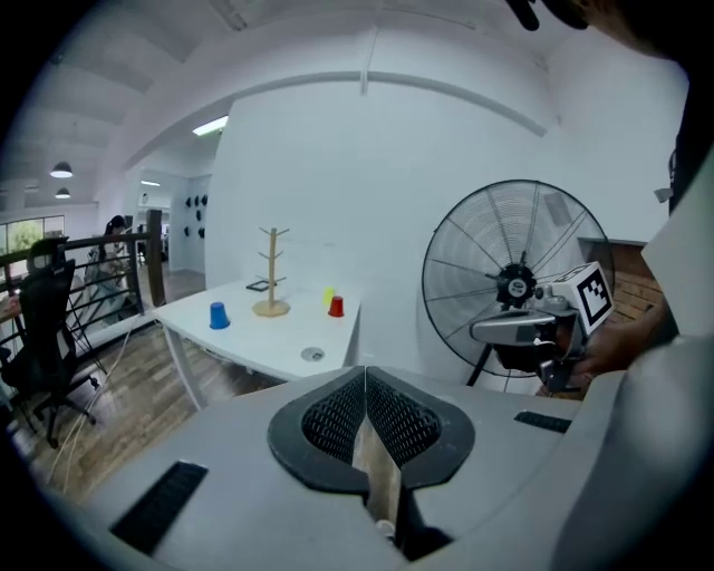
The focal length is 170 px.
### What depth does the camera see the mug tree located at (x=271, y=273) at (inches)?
Estimated at 25.2 in.

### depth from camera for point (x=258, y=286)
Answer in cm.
The camera is 88.9 cm from point (x=258, y=286).

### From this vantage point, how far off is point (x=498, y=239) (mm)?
About 544 mm from the camera.

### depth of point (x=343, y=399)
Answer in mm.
Approximately 81 mm.

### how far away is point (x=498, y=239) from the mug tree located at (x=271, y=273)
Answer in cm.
I get 91.3 cm.

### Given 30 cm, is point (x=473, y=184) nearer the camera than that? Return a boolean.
False

